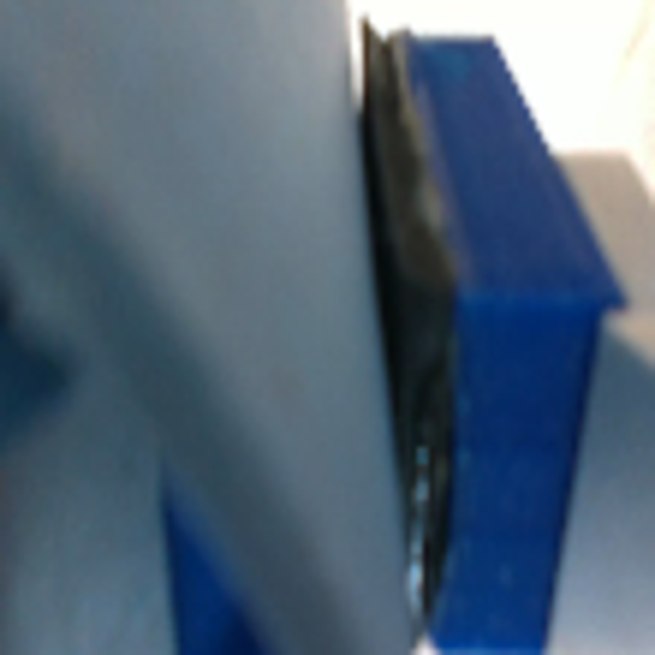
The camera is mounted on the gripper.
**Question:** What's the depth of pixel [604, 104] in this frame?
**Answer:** 32.9 cm, roughly.

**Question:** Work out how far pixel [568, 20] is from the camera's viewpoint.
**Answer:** Pixel [568, 20] sits about 31.4 cm away.

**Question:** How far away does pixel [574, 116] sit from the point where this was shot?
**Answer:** The depth is 33.0 cm.

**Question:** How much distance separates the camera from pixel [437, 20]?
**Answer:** About 31.0 cm from the camera.

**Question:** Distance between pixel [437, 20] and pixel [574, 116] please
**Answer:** ~7.2 cm

